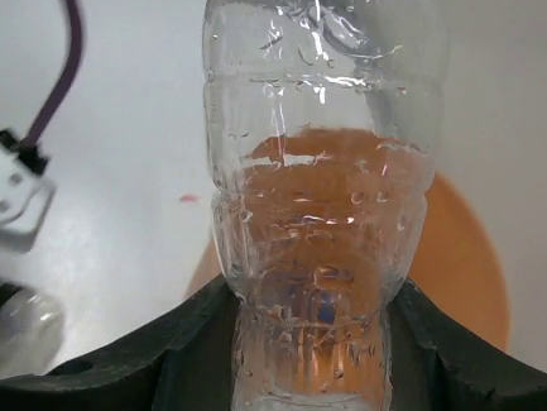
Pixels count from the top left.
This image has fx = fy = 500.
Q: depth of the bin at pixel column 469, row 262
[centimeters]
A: I'd estimate 40.6 cm.
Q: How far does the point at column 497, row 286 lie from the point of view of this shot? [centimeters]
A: I'd say 37.9 cm.
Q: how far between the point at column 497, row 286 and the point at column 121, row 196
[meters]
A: I get 0.401 m.
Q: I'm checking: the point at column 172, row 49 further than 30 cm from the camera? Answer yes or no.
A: Yes.
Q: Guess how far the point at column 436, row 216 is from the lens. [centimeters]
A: Looks like 42.4 cm.
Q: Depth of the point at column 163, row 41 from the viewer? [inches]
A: I'd say 27.8 in.
